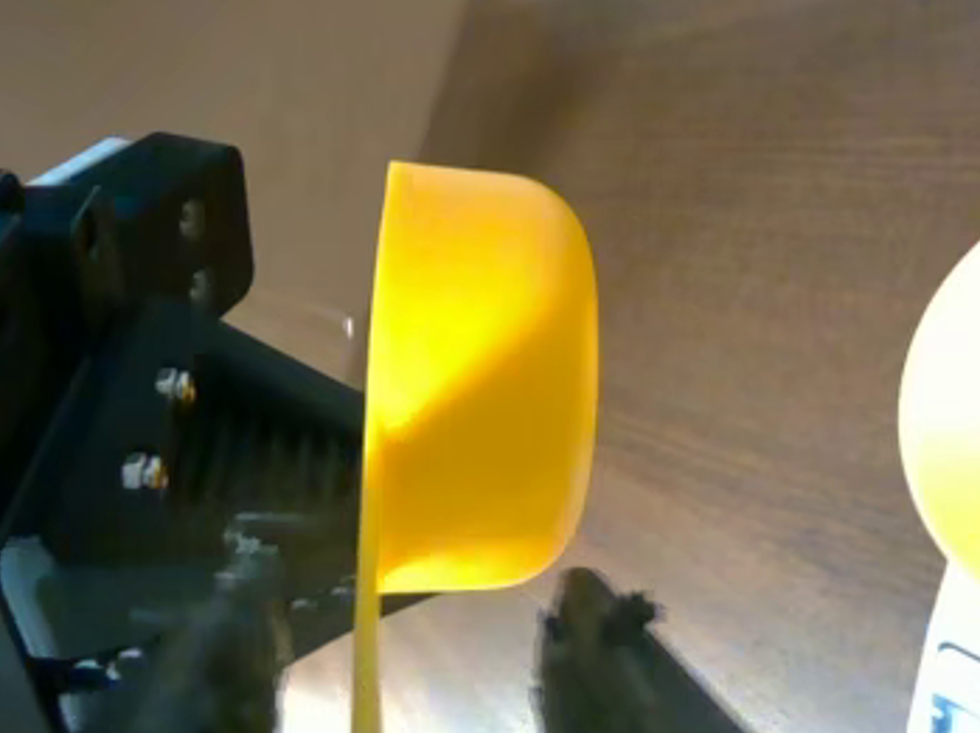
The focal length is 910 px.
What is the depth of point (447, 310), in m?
0.120
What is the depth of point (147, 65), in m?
0.902
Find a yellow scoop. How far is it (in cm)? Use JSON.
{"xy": [481, 346], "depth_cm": 11.9}
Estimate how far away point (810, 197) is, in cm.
45.3
